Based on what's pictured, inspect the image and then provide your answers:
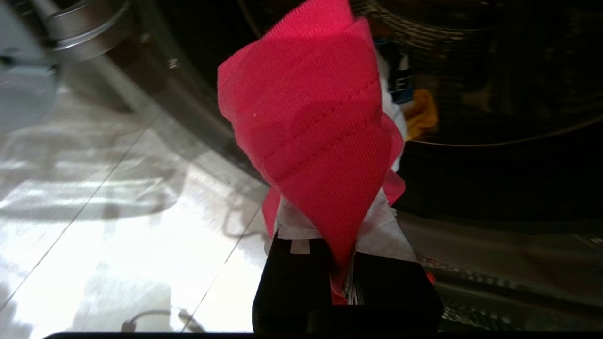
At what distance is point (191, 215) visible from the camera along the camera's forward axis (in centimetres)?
71.7

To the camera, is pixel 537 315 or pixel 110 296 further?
pixel 110 296

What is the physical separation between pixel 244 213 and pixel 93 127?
41.0 cm

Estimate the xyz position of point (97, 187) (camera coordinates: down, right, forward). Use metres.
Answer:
(0.041, -0.472, 0.690)

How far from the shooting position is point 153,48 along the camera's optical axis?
33.7cm

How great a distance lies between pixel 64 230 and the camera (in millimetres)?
659

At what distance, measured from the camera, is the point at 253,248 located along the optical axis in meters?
0.727

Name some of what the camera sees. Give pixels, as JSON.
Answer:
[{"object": "cloth", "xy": [306, 117]}]

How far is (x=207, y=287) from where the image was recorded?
68.9 centimetres

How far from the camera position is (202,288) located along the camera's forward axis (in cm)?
68.8

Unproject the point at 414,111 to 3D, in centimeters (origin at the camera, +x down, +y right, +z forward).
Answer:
(-8.5, 16.0, 44.4)

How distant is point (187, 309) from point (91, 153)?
422 mm

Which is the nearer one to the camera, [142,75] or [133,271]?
[142,75]

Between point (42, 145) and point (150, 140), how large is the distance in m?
0.228

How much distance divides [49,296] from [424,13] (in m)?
0.981

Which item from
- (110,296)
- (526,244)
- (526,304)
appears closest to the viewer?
(526,244)

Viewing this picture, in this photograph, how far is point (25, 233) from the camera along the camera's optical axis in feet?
2.113

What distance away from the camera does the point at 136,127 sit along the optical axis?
2.411ft
